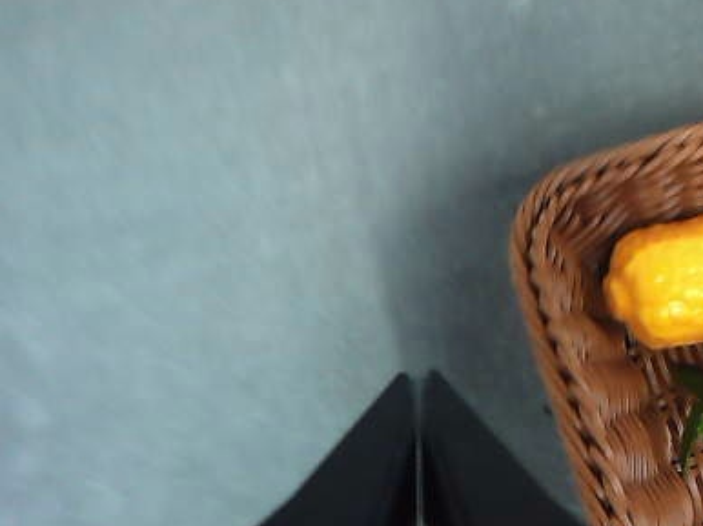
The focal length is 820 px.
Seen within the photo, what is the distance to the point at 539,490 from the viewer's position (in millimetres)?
91

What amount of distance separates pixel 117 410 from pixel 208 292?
0.214 ft

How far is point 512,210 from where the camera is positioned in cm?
36.8

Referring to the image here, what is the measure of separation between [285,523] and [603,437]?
0.653 feet

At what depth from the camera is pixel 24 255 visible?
0.44 metres

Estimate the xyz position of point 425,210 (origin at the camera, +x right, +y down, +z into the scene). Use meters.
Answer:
(0.034, -0.024, 0.381)

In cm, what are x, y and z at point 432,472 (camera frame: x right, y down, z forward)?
(1.0, 2.5, 10.0)

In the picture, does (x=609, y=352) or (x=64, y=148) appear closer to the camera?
(x=609, y=352)

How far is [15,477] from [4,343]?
65 millimetres

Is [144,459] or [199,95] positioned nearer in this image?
[144,459]

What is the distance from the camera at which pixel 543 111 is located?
378 millimetres

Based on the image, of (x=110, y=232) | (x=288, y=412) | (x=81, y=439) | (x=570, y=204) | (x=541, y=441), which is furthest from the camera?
(x=110, y=232)

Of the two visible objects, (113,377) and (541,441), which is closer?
(541,441)

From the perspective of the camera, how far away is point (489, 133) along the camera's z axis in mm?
383

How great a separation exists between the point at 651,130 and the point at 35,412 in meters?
0.31

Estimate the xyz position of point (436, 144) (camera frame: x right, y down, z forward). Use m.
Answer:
(0.040, -0.056, 0.389)

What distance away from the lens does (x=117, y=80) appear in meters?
0.46

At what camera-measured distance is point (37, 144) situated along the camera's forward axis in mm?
458

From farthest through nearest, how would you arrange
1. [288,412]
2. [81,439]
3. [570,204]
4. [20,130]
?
[20,130], [81,439], [288,412], [570,204]

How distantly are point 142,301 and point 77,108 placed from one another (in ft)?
0.40

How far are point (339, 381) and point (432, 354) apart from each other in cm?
4.3

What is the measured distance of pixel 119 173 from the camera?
43.7 cm

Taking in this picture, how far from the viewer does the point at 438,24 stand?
0.41 m
